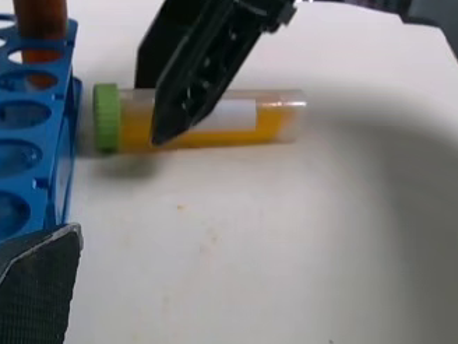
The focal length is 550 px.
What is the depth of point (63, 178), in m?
0.244
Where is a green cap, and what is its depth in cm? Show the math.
Pixel: (105, 94)
Edges: (106, 84), (106, 151)
Size in the image = 151 - 84 = 67 px
Actual size ≈ 3.5 cm
Depth = focal length × actual size / size in the image = 550 × 3.5 / 67 = 28.7 cm
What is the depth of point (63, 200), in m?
0.238
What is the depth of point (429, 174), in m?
0.309
